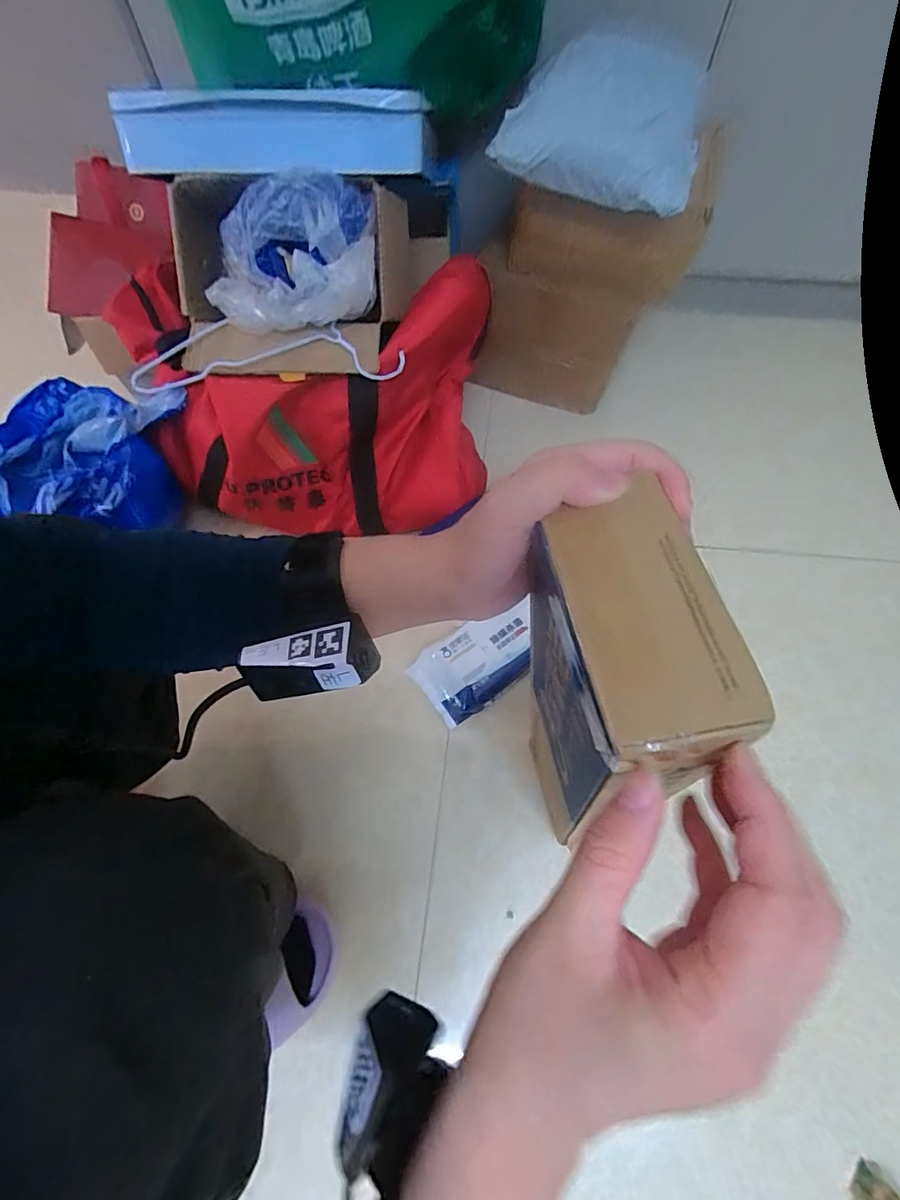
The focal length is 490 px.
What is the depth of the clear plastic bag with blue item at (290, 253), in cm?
51.9
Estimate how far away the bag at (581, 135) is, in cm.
49.6
